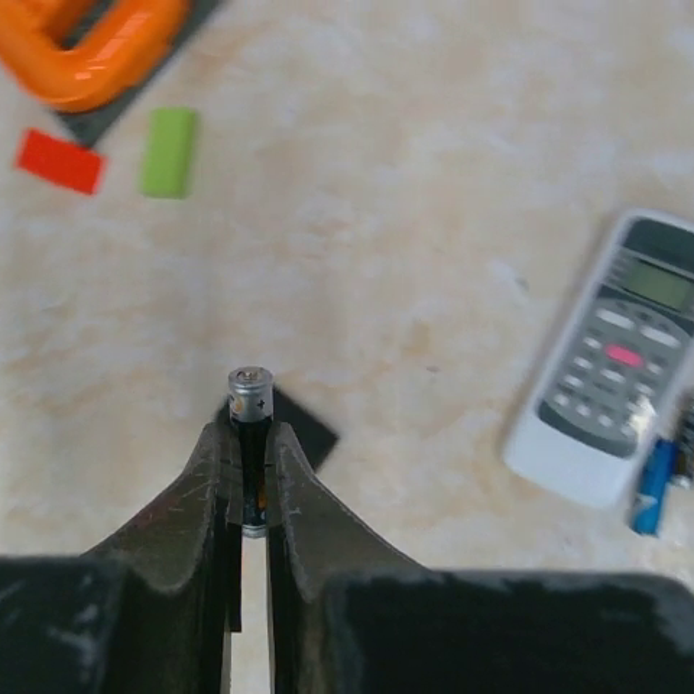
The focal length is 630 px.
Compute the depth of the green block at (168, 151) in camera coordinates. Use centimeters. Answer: about 35.8 cm
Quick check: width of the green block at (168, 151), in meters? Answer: about 0.029 m
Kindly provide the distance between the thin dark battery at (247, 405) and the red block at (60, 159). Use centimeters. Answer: about 29.6 cm
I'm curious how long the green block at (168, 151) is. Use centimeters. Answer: about 5.3 cm
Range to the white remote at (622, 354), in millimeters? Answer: about 273 mm
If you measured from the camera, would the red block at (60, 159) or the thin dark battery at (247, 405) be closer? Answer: the thin dark battery
